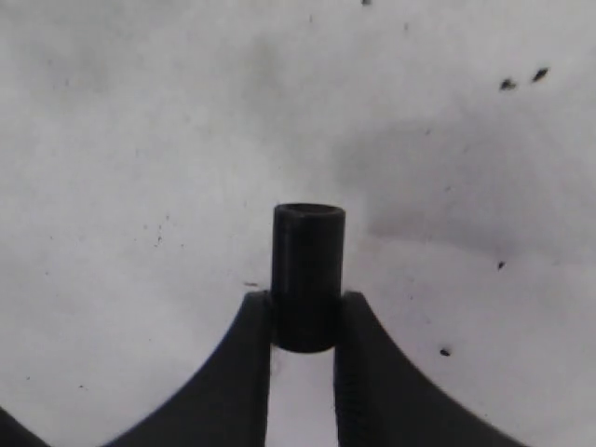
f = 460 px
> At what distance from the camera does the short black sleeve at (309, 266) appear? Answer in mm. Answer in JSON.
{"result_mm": 108}
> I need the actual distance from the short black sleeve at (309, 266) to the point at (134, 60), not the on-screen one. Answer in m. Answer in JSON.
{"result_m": 0.104}
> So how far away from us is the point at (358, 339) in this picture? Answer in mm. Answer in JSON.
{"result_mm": 93}
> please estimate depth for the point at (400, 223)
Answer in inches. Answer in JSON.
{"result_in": 7.0}
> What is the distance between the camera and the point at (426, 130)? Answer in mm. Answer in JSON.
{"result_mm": 159}
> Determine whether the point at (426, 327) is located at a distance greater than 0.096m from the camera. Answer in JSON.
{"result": true}
